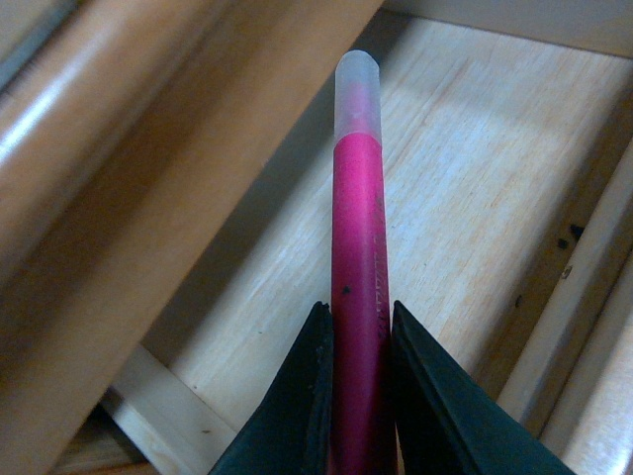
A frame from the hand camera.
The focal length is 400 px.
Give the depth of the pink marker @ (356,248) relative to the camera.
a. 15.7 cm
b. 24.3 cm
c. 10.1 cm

c

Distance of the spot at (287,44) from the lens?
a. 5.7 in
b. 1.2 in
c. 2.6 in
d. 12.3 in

a

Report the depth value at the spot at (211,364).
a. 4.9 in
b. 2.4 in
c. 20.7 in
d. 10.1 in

d

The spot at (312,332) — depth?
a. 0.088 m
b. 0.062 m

a

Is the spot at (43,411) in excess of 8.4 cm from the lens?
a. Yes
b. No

a

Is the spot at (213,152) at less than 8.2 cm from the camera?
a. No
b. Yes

a

